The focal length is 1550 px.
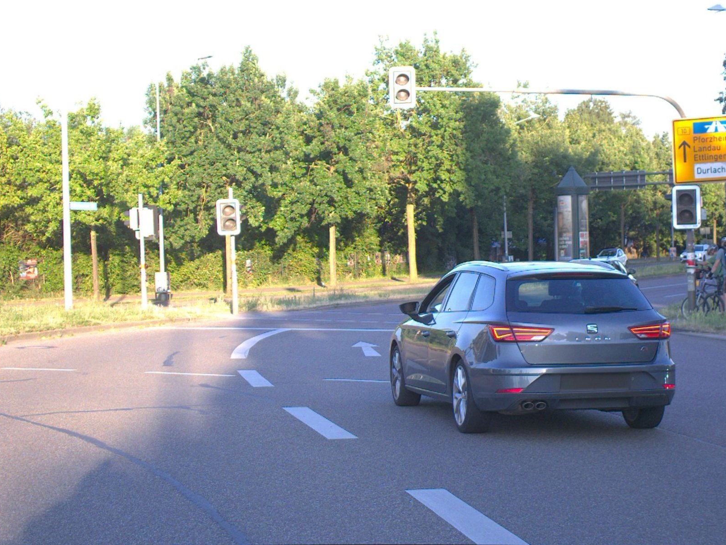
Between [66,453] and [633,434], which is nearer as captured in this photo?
[66,453]

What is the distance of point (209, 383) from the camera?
18.7 m

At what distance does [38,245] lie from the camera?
67625 millimetres

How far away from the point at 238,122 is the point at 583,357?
204 feet

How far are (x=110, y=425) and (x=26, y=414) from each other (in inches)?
62.5

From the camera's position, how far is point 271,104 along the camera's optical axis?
68333 millimetres

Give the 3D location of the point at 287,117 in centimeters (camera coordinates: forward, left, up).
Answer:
(6888, 333, 681)

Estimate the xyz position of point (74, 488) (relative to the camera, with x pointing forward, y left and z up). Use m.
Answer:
(10.14, 1.88, -1.40)

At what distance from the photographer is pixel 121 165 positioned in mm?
58434

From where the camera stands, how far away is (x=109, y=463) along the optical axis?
11190 millimetres

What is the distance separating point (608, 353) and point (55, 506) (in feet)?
14.7

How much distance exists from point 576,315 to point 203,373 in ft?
30.3

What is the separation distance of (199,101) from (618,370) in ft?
186

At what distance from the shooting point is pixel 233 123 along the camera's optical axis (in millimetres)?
71046

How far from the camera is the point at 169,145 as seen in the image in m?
62.7

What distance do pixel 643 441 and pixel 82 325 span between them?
2282 cm

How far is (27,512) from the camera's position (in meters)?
9.15

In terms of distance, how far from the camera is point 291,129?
6916 cm

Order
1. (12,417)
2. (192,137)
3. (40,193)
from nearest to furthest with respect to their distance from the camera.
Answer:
(12,417) < (40,193) < (192,137)

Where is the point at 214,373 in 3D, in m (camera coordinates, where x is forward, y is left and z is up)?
(20.34, 1.94, -1.31)

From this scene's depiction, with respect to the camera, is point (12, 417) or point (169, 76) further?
point (169, 76)

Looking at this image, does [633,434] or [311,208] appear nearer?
[633,434]

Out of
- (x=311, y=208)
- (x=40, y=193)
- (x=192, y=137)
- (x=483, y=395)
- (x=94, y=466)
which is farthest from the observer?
(x=311, y=208)
